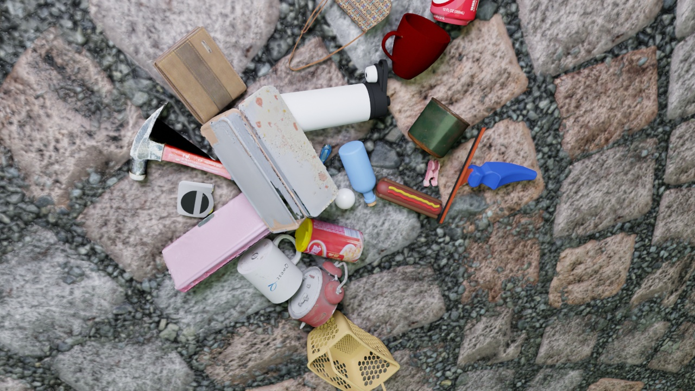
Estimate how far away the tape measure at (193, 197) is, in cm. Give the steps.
Edges: (195, 182), (195, 217)
Real size across the line of sight ≈ 6.3 cm
Apparent size = 217 - 182 = 35 px
Focal length ≈ 500 px
Depth = focal length × real size / apparent size = 500 × 6.3 / 35 = 90.0 cm
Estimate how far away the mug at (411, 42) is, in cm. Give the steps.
Edges: (438, 25), (394, 73)
Real size across the line of sight ≈ 10.8 cm
Apparent size = √((438 - 394)² + (73 - 25)²) = 65 px
Depth = focal length × real size / apparent size = 500 × 10.8 / 65 = 83.1 cm
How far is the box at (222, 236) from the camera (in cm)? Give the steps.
Edges: (169, 273), (256, 212)
Real size across the line of sight ≈ 19.7 cm
Apparent size = √((256 - 169)² + (273 - 212)²) = 106 px
Depth = focal length × real size / apparent size = 500 × 19.7 / 106 = 92.9 cm
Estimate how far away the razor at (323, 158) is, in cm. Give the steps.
Edges: (328, 144), (305, 210)
Real size across the line of sight ≈ 13.0 cm
Apparent size = √((328 - 305)² + (210 - 144)²) = 70 px
Depth = focal length × real size / apparent size = 500 × 13.0 / 70 = 92.9 cm
